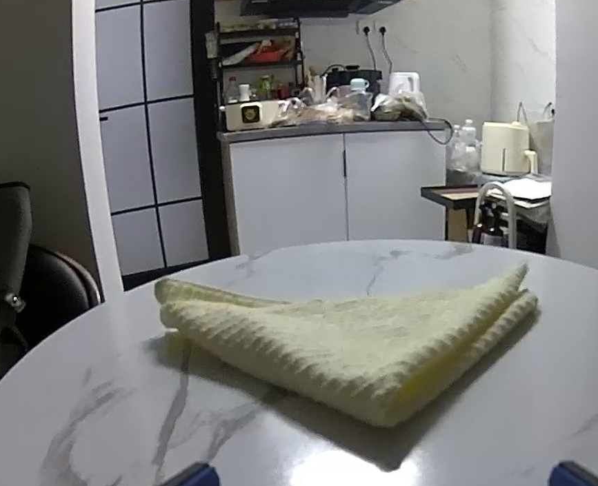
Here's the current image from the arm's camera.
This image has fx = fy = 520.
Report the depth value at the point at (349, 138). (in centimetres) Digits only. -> 214.8
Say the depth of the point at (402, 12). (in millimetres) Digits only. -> 2521
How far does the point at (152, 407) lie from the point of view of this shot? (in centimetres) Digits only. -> 28.3
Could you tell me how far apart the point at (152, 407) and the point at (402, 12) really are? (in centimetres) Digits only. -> 268.3
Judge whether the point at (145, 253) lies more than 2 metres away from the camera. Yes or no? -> yes
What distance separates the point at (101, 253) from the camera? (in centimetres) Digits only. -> 90.2
